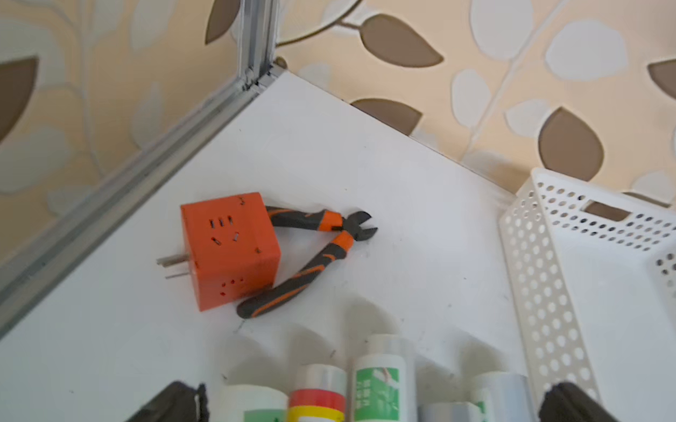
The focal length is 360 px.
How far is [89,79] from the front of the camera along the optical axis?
31.2cm

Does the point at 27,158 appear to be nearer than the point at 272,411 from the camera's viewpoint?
No

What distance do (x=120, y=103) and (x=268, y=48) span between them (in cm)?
22.0

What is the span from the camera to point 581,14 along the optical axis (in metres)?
0.343

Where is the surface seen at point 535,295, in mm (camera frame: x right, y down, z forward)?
(201, 81, 351)

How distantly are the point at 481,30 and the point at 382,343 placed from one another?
1.104ft

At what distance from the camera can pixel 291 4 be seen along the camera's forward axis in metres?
0.465

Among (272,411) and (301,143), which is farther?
(301,143)

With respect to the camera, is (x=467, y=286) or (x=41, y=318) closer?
(x=41, y=318)

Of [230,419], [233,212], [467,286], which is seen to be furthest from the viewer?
[467,286]

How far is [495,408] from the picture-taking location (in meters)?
0.272

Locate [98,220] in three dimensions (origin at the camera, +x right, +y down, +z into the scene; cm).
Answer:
(-21.1, 0.7, 34.6)

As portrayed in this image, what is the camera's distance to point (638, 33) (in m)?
0.332

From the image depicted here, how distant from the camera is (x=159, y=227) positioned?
32.8 cm

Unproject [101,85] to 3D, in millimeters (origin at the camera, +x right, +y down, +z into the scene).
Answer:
(-200, -102, 327)

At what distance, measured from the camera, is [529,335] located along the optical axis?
35.2 cm

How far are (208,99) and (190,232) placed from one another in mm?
271

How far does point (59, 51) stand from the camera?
0.914 feet

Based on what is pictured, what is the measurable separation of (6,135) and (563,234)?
57.3cm

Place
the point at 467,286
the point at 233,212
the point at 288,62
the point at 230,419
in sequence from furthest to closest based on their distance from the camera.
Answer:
the point at 288,62
the point at 467,286
the point at 233,212
the point at 230,419

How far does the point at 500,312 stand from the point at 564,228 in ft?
0.568

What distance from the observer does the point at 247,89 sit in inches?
19.45

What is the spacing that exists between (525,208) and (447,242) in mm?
93
